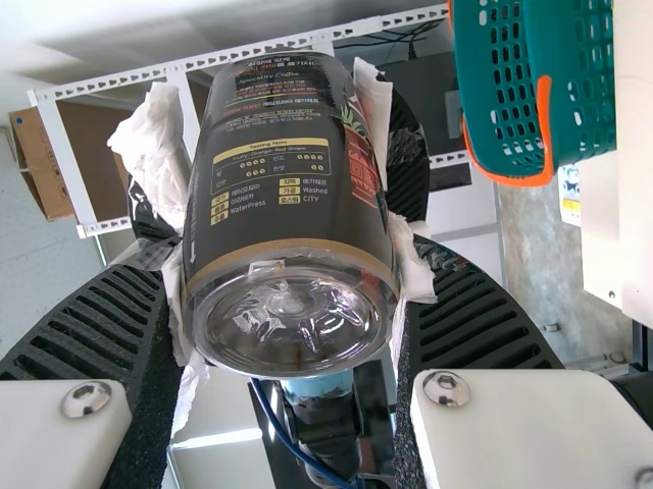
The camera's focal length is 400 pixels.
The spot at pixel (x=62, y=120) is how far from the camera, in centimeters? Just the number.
106.3
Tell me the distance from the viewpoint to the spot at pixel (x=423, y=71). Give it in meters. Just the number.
1.029
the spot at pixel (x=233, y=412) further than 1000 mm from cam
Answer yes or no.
Yes.
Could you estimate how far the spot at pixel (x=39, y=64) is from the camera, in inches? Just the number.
40.3
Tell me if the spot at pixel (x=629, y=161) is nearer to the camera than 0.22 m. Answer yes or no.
No.
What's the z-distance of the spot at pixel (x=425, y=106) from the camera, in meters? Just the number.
1.037
